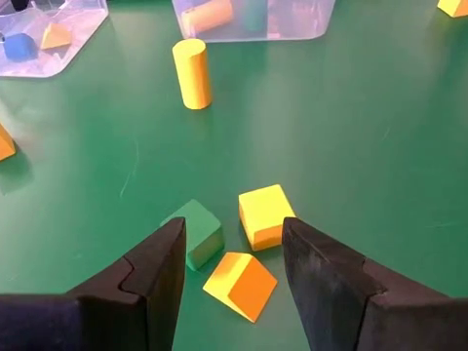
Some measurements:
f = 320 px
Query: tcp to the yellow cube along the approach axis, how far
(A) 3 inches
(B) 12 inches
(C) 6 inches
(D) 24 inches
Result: (A) 3 inches
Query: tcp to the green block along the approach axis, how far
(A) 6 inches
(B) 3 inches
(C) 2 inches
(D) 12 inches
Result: (B) 3 inches
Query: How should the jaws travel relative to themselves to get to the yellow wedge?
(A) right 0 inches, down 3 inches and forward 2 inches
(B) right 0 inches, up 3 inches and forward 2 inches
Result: (A) right 0 inches, down 3 inches and forward 2 inches
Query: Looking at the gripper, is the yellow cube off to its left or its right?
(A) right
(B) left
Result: (A) right
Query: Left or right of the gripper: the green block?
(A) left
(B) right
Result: (A) left
